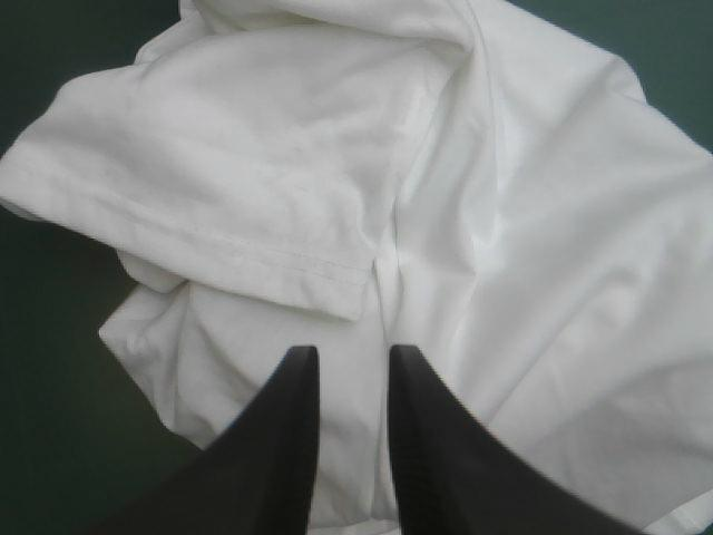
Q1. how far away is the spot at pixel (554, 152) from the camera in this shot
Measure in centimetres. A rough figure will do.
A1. 24 centimetres

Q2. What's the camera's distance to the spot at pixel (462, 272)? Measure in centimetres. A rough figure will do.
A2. 23 centimetres

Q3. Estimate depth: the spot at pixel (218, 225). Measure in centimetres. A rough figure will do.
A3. 22 centimetres

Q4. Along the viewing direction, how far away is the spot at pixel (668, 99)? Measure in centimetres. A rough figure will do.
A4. 24 centimetres

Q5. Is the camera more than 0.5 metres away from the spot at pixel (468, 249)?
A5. Nope

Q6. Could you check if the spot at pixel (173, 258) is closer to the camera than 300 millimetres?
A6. Yep

